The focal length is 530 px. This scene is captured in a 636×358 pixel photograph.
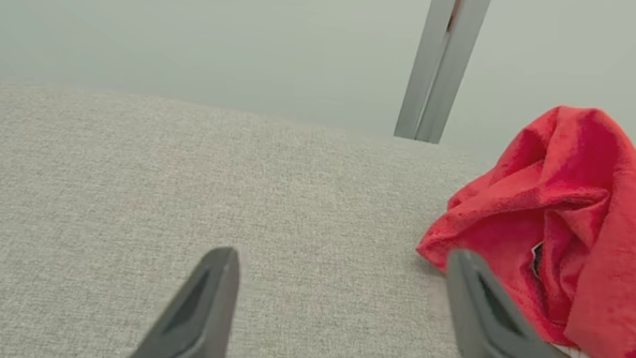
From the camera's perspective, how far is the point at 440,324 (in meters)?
0.265

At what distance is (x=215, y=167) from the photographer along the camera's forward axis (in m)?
0.362

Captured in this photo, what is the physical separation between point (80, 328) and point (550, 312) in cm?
22.5

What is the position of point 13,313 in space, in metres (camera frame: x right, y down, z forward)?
(-0.135, 0.060, 0.227)

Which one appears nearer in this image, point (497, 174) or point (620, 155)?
point (620, 155)

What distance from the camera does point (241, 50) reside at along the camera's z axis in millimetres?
749

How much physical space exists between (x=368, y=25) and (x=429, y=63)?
4.10 inches

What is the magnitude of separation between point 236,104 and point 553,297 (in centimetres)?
60.6

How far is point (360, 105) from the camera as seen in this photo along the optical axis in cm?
79.1

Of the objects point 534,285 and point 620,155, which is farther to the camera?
point 534,285

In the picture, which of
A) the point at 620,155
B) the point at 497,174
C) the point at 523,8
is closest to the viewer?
the point at 620,155

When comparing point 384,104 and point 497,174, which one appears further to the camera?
point 384,104

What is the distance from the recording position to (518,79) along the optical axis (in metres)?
0.776

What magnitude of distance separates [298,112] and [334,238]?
0.500m

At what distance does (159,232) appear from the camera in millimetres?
290

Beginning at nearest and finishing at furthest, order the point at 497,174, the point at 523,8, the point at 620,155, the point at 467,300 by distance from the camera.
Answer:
the point at 467,300
the point at 620,155
the point at 497,174
the point at 523,8

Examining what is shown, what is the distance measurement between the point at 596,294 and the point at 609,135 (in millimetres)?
74

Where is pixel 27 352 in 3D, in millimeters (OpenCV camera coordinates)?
(-122, 72, 212)

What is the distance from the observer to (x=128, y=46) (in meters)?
0.745

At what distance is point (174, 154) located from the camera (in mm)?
369

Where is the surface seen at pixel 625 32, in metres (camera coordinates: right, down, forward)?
(0.429, -0.204, 0.743)

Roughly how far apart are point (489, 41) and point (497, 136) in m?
0.149

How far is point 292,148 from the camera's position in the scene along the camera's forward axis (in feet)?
1.369
